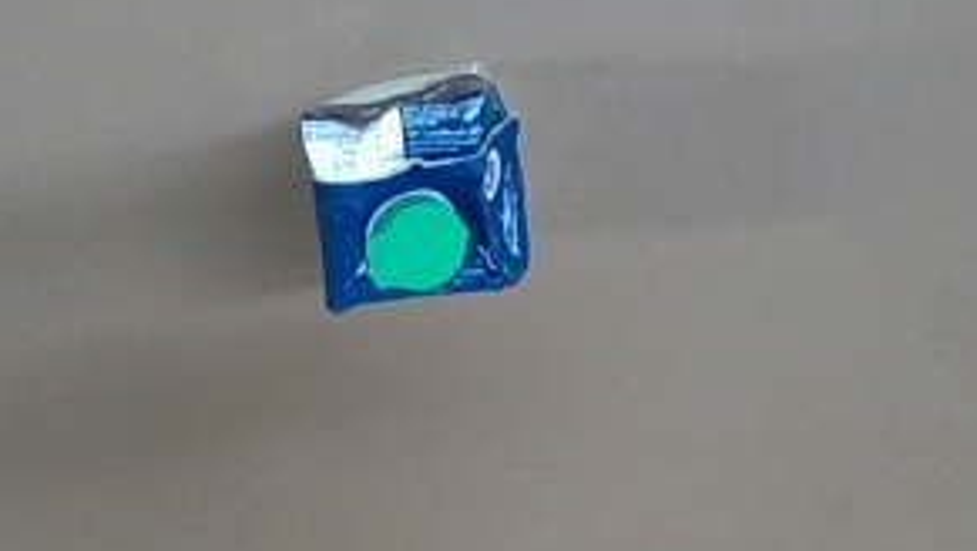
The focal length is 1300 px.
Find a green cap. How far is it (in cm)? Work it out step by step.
Position in the image: (411, 236)
Edge pixels: (367, 240), (468, 240)
Size in pixels = 468 − 367 = 101 px
Actual size ≈ 3.3 cm
Depth = focal length × actual size / size in pixels = 1300 × 3.3 / 101 = 42.5 cm
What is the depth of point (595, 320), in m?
0.64
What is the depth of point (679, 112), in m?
0.62
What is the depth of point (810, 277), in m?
0.63
